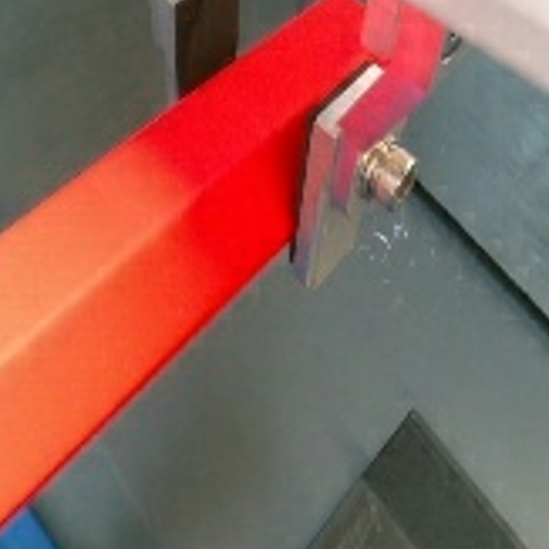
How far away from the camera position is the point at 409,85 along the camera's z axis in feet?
0.396

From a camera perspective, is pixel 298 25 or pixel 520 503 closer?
pixel 298 25

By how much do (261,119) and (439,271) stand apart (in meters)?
0.265

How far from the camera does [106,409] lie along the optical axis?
0.110 metres

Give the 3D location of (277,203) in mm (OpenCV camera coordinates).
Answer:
(1, -13, 134)

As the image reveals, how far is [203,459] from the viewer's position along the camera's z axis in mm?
289

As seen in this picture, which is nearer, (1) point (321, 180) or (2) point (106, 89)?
(1) point (321, 180)

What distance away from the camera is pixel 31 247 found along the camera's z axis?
102mm

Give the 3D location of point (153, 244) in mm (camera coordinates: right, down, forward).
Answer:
(-25, -5, 107)

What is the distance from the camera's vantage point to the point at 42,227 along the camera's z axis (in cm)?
10.5

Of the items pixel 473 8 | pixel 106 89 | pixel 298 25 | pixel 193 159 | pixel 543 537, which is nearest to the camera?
pixel 473 8

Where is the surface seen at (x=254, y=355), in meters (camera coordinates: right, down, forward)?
(-0.013, 0.037, 0.320)

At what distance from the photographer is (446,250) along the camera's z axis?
372 mm

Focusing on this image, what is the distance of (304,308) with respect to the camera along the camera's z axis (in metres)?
0.338

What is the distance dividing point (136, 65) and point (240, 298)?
0.438ft

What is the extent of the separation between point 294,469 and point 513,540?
0.360 feet

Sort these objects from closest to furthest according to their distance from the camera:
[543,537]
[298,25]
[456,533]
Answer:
[298,25]
[456,533]
[543,537]

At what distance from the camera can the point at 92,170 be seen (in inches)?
4.49

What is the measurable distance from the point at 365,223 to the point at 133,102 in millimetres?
169

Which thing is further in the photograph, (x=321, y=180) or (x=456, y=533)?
(x=456, y=533)

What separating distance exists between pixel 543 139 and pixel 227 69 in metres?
0.282

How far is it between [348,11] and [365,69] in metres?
0.017

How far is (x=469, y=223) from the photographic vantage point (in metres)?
0.368
